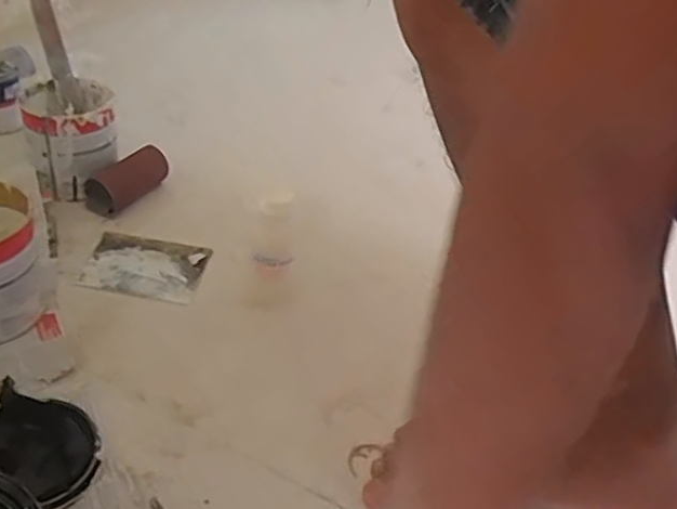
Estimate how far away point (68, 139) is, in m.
0.760
